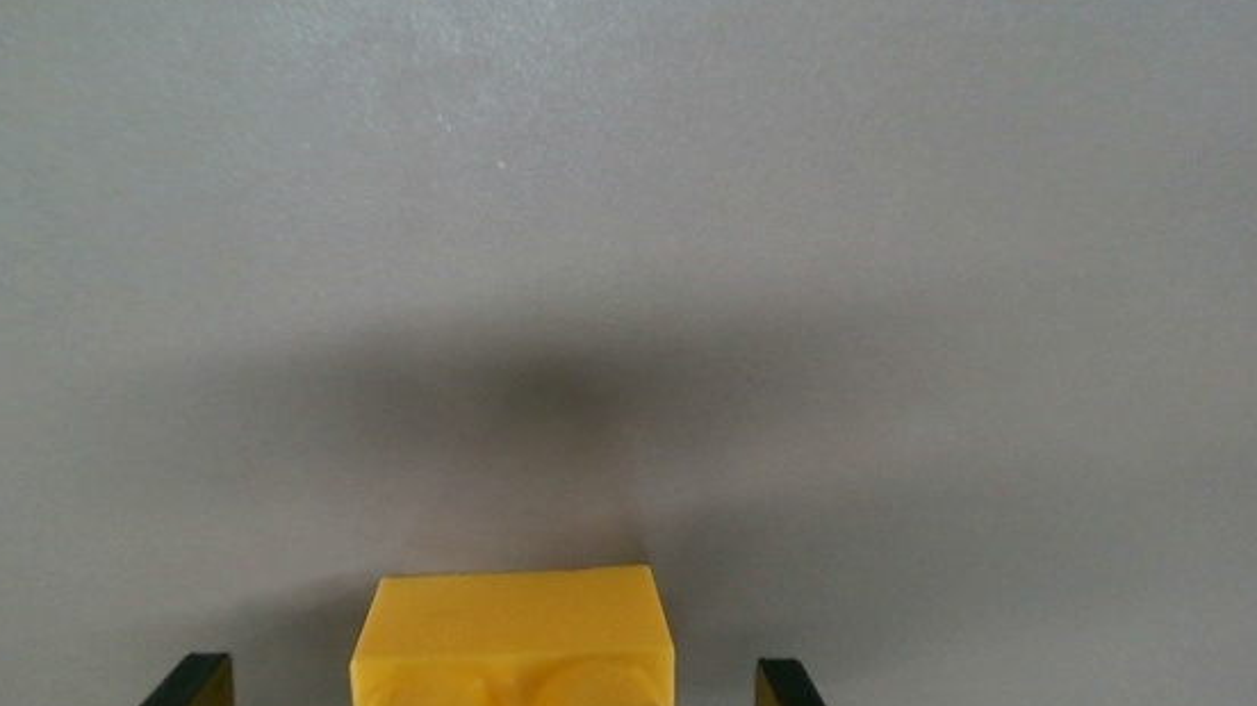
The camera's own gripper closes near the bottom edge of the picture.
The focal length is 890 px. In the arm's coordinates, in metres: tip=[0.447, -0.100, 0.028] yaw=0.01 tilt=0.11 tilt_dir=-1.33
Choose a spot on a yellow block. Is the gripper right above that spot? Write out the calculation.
Yellow block: at (518, 684)
Spot straight below the gripper: (498, 668)
Error right in the image: about 0.003 m
Error up in the image: about -0.003 m
Image right, in the arm's axes = (cos(yaw), sin(yaw)) = (cos(0.01), sin(0.01)) = (1.000, 0.010)
Image up, in the arm's axes = (-sin(yaw), cos(yaw)) = (-0.010, 1.000)
Move = error right * image right + error up * image up = 0.003 * (1.000, 0.010) + (-0.003) * (-0.010, 1.000) = (0.003, -0.003) m
Target = tip + move = (0.447, -0.100) + (0.003, -0.003) = (0.450, -0.103) m
Distance to move = sqrt(0.003^2 + (-0.003)^2) = 0.004 m
Lined up (within 0.02 m)? 0.004 < 0.02, so yes
